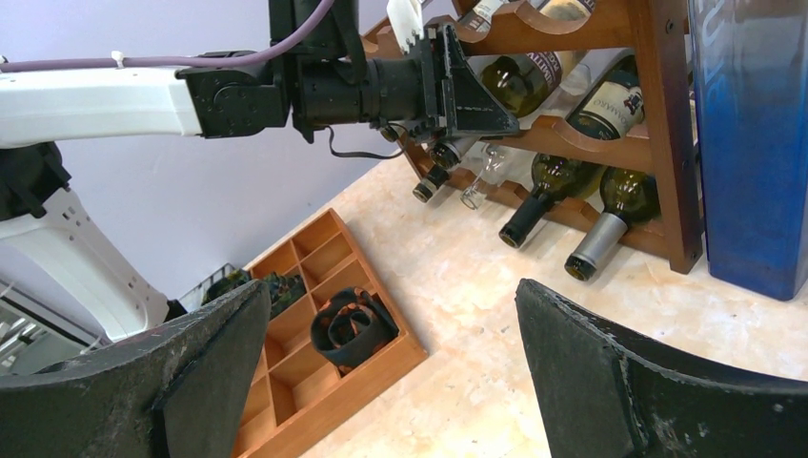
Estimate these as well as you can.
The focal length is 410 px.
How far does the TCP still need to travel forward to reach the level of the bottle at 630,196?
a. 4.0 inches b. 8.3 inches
b
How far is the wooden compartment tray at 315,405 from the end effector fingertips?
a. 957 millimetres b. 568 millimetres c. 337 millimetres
c
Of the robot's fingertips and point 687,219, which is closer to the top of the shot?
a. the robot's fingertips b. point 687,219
b
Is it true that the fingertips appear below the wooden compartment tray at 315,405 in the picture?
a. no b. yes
a
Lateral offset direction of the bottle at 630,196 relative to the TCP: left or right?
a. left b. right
b
